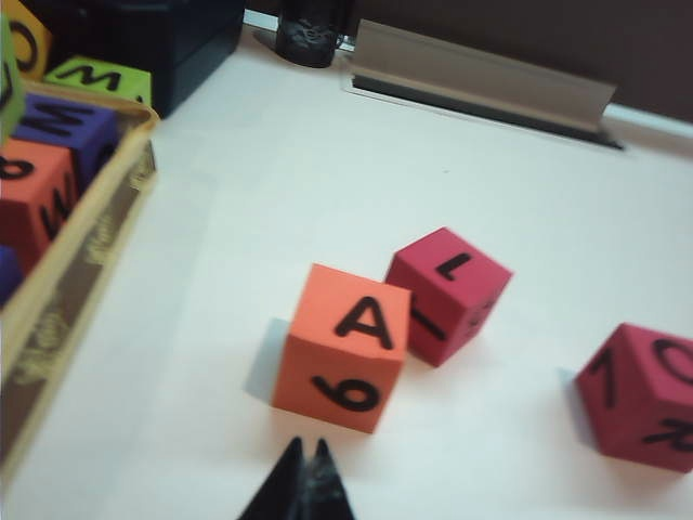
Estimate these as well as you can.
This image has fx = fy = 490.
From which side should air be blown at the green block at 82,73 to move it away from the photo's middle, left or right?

right

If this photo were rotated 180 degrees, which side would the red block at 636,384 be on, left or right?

left

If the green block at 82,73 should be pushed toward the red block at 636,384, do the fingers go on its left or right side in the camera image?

left

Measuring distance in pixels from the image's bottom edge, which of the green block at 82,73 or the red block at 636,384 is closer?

the red block

